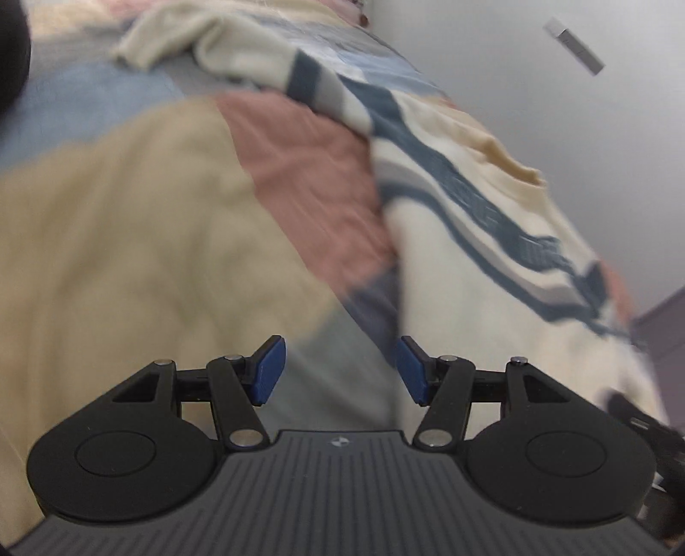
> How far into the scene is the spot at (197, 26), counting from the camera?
Approximately 0.297 meters.
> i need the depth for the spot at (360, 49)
Approximately 0.640 meters.
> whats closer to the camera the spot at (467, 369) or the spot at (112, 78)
The spot at (467, 369).
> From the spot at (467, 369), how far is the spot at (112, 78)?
Approximately 0.436 meters.
